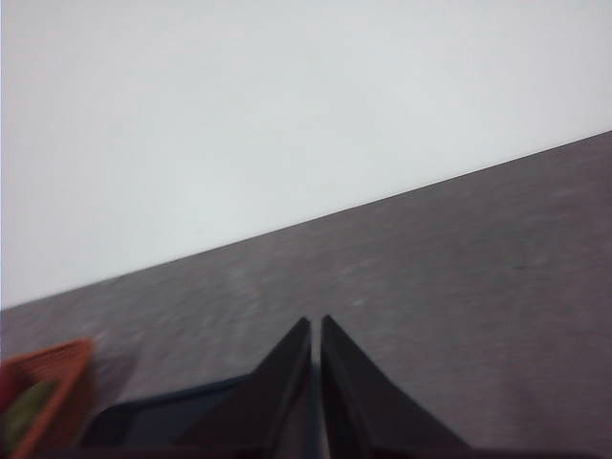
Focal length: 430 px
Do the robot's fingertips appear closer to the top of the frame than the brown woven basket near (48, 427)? Yes.
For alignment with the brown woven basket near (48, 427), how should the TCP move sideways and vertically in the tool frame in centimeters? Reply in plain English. Shift 26.5 centimeters left and 26.9 centimeters down.
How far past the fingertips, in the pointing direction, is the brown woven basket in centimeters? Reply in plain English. About 22.5 centimeters along the axis.
